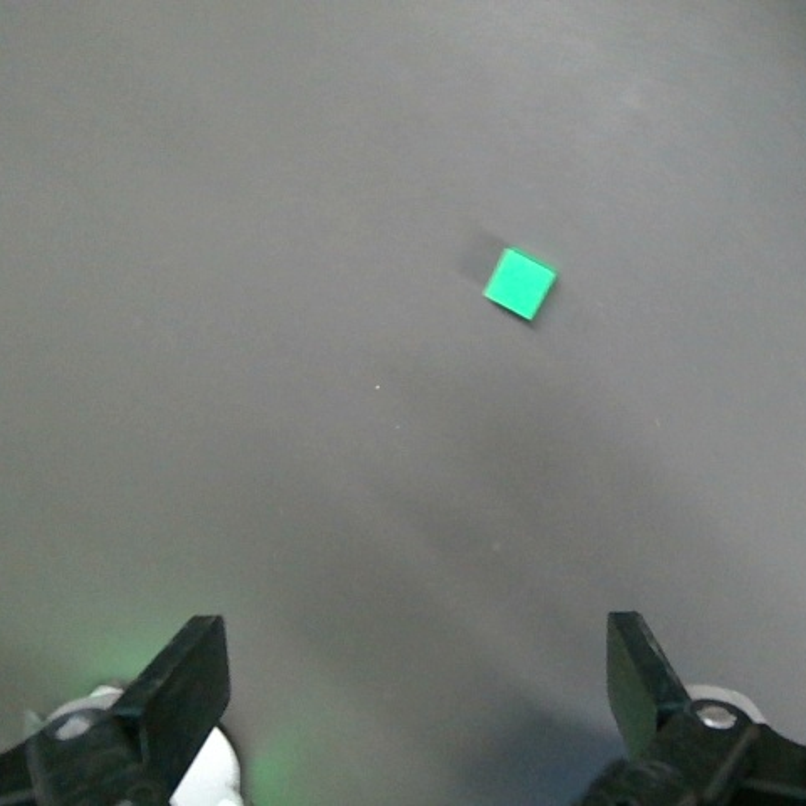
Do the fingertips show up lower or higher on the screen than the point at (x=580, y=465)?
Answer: Lower.
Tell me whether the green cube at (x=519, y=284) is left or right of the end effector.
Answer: Right.
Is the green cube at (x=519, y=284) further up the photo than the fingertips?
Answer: Yes.
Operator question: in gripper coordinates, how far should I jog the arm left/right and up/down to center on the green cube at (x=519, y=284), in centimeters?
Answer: Right by 4.9 centimeters and up by 12.2 centimeters.
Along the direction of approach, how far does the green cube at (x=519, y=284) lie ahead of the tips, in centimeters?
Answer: 28.1 centimeters.
